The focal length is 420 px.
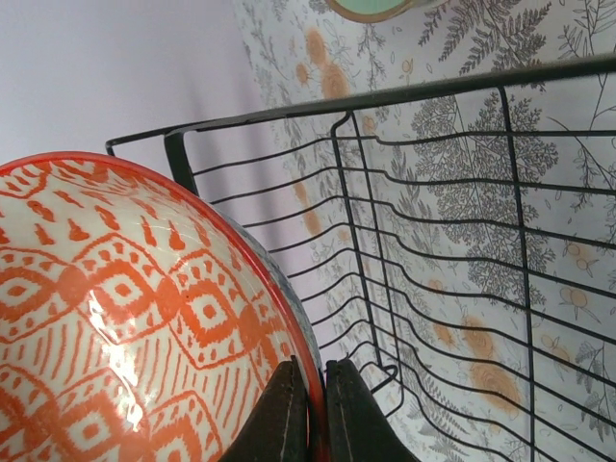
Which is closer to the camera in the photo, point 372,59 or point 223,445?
point 223,445

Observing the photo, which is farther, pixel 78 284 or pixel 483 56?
pixel 483 56

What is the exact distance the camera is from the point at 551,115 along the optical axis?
0.698ft

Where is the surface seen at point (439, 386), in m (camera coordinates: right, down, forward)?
(0.124, 0.147, 0.393)

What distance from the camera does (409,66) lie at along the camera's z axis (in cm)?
28.4

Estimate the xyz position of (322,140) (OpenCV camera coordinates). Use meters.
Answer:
(0.015, -0.090, 0.412)

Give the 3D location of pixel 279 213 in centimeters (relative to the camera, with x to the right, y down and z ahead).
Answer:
(-3.6, -2.2, 52.8)

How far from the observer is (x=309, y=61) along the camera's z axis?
38.6cm

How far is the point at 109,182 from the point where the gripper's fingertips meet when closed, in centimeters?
6.9

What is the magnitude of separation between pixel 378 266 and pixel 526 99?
22.1 centimetres

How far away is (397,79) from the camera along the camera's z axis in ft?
0.979

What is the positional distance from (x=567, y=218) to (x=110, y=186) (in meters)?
0.225

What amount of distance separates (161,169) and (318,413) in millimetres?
419

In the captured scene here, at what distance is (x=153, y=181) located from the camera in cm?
9.7

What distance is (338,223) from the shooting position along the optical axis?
1.480 feet

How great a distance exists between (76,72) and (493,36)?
1.250ft

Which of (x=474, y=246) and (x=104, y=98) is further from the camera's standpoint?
(x=104, y=98)

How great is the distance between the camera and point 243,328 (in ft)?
0.409

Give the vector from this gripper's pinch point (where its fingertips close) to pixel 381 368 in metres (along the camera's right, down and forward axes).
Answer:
(0.084, 0.125, 0.387)

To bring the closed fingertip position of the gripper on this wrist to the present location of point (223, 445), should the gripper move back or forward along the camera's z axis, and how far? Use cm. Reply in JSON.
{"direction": "forward", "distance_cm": 3.1}

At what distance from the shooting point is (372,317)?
458 mm

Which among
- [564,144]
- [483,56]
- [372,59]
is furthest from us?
[372,59]

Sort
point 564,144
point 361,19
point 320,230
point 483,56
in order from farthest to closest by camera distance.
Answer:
point 320,230, point 483,56, point 564,144, point 361,19

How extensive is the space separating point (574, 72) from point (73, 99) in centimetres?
42.0

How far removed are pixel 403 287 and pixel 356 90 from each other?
0.179m

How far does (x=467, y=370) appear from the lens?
1.141 feet

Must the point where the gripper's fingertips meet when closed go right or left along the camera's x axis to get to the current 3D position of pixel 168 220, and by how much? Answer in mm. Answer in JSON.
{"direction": "left", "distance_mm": 41}
